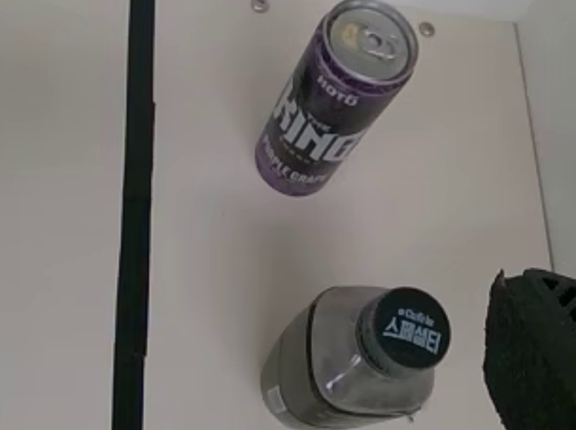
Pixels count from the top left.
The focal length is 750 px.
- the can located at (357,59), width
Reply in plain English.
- 5.1 centimeters wide.
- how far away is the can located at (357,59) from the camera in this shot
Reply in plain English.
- Depth: 39.2 centimeters.
